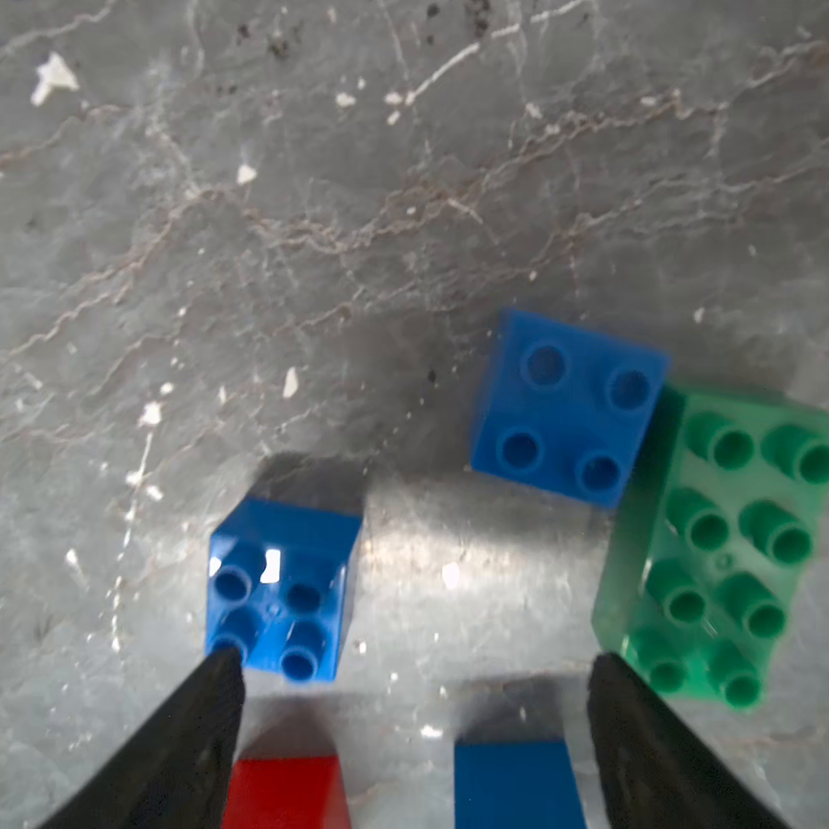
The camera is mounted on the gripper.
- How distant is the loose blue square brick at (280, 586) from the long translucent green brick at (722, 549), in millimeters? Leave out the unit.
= 95
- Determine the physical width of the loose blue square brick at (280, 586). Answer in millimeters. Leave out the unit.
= 31
